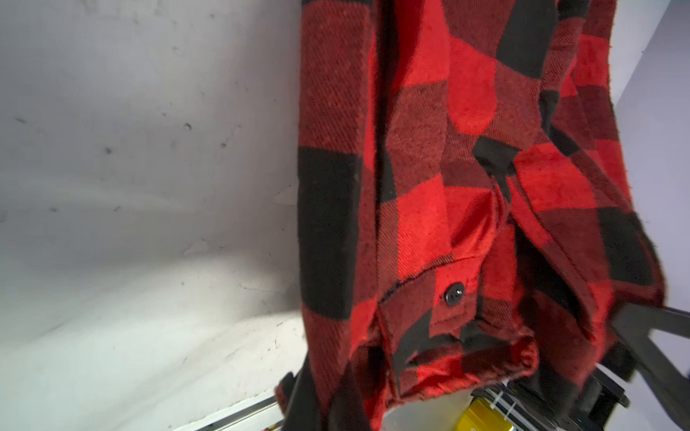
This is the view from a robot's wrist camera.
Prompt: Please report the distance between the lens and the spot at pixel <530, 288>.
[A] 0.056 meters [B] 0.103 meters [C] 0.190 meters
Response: C

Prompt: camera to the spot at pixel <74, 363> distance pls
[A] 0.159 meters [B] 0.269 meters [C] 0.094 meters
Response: C

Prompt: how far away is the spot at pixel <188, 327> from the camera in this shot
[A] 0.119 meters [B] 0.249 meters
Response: A

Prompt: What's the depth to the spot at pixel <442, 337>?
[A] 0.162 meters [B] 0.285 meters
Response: A

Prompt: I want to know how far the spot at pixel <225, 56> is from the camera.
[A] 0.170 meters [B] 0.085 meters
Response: B

